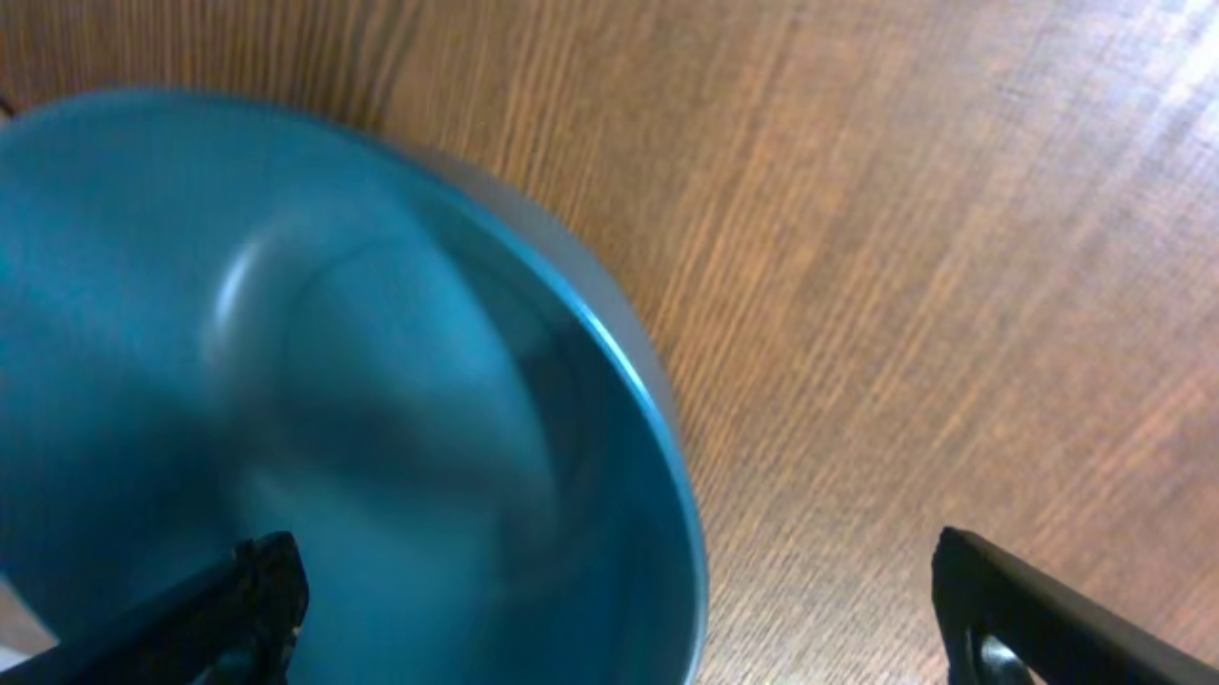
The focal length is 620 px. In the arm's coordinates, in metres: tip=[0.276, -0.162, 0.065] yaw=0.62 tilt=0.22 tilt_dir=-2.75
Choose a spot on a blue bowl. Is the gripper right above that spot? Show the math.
Blue bowl: pixel (328, 352)
Where the gripper would land: (664, 372)
Offset right in the image ≈ -0.094 m
Offset up in the image ≈ -0.001 m
Image right, in the arm's axes = (cos(yaw), sin(yaw)) = (cos(0.62), sin(0.62)) = (0.814, 0.581)
Image up, in the arm's axes = (-sin(yaw), cos(yaw)) = (-0.581, 0.814)
Move = offset right · image right + offset up · image up = -0.094 · (0.814, 0.581) + (-0.001) · (-0.581, 0.814) = (-0.076, -0.055) m
Target = tip + move = (0.276, -0.162) + (-0.076, -0.055) = (0.200, -0.217) m
Length of the move = √((-0.076)² + (-0.055)²) = 0.094 m
Lined up (within 0.02 m)? 0.094 ≥ 0.02, so no
